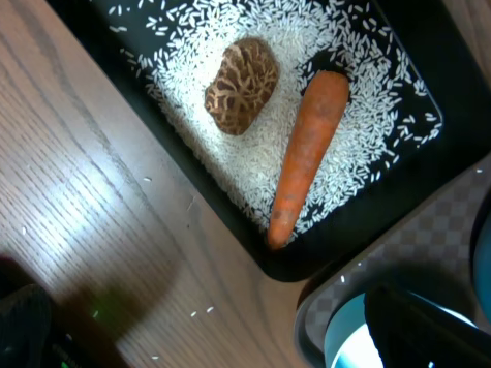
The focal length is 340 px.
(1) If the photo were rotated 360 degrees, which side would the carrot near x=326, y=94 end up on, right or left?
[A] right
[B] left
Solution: A
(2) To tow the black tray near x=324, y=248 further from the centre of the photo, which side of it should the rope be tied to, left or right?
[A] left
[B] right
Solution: B
